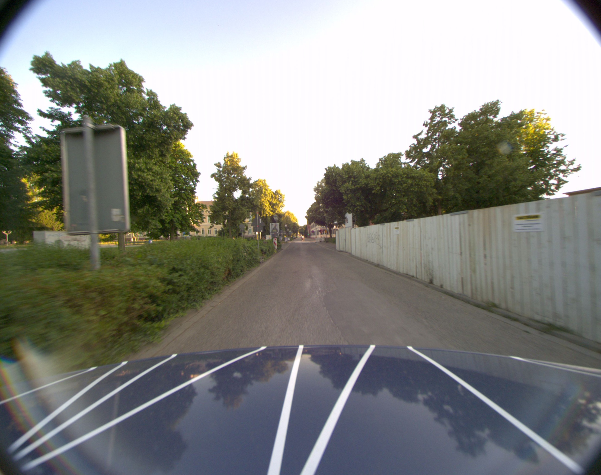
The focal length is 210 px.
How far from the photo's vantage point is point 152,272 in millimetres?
3914

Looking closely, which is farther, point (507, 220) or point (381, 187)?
point (381, 187)

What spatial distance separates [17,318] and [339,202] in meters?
26.2

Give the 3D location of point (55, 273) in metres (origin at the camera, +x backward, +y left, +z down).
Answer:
(-3.81, 4.43, 0.61)

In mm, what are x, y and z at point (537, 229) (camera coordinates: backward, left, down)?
(-3379, -3781, -169)

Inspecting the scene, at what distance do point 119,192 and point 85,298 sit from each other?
1551mm

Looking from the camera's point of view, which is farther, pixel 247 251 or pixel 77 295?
pixel 247 251

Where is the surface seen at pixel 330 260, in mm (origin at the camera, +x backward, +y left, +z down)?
(-14648, -1971, 1411)

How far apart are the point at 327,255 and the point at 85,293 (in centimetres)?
1663

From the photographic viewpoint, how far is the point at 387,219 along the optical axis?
106 ft

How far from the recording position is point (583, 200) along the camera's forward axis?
45199mm

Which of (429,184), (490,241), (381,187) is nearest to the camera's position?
(490,241)

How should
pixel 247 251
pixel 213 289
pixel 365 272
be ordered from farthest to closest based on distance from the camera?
1. pixel 365 272
2. pixel 247 251
3. pixel 213 289

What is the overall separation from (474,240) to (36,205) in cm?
2025

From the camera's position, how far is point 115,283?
307 centimetres

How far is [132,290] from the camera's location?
2.97 m

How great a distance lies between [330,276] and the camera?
8892 mm

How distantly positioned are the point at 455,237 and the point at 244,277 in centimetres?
705

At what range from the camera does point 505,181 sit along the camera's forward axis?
20.8m

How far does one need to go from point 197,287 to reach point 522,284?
6.18 m

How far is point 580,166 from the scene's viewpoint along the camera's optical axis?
1749 cm

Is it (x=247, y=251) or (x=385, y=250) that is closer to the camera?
(x=247, y=251)

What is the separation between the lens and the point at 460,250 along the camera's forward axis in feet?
16.5
